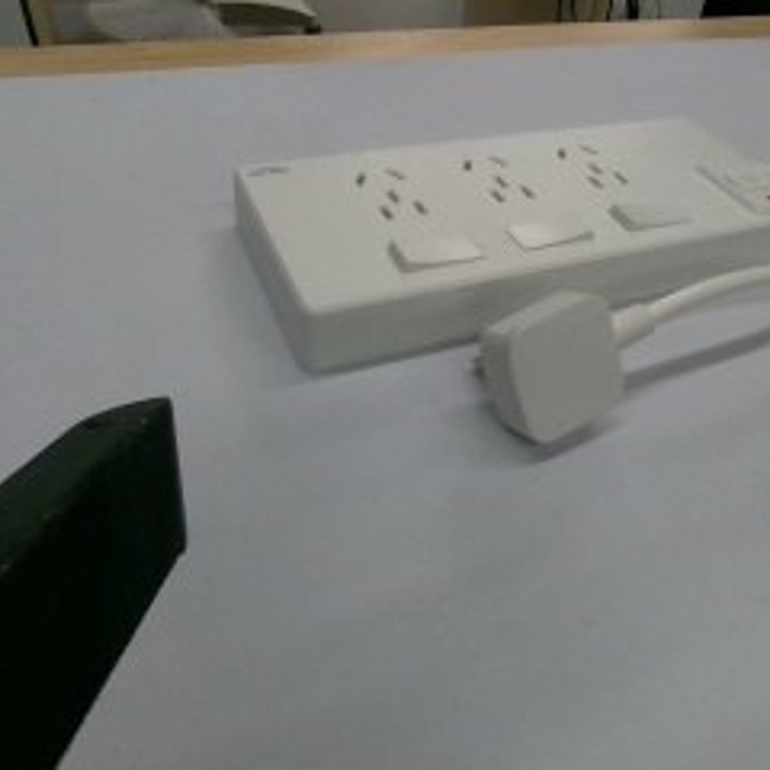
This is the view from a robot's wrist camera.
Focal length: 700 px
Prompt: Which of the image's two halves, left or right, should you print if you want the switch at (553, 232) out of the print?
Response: left

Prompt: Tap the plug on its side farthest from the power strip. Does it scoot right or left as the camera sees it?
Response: left

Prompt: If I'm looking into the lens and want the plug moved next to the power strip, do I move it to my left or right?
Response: right

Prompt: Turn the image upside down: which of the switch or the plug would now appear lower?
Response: the switch

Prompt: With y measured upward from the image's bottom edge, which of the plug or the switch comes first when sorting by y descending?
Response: the switch

